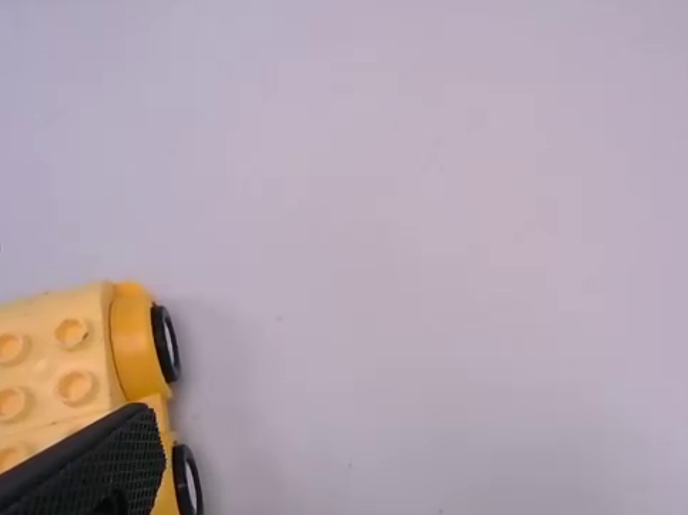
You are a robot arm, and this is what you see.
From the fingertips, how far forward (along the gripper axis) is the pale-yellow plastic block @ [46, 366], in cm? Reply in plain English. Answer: That'd be 5.4cm.
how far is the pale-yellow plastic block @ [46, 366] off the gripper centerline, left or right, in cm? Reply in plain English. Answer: Roughly 10.9cm left.
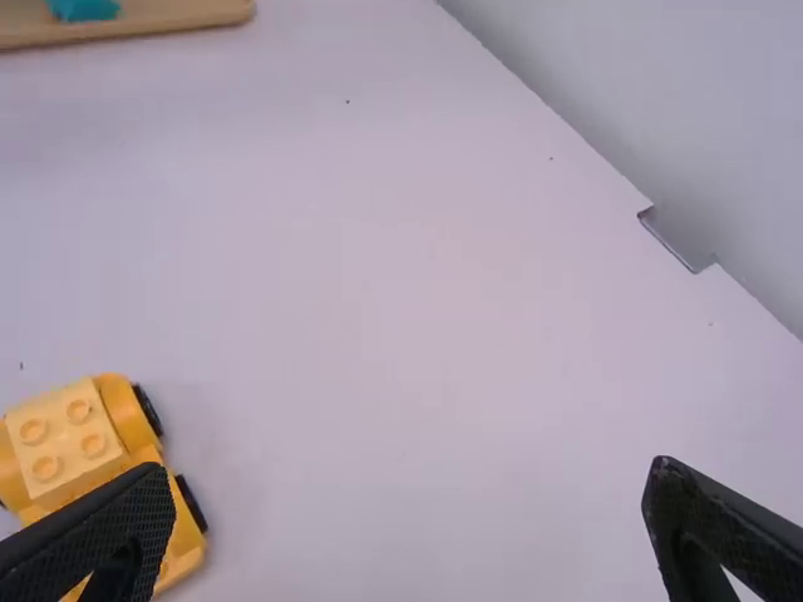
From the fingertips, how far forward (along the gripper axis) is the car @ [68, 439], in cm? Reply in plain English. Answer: That'd be 7.4cm.
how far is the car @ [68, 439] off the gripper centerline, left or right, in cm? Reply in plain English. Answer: Roughly 12.9cm left.
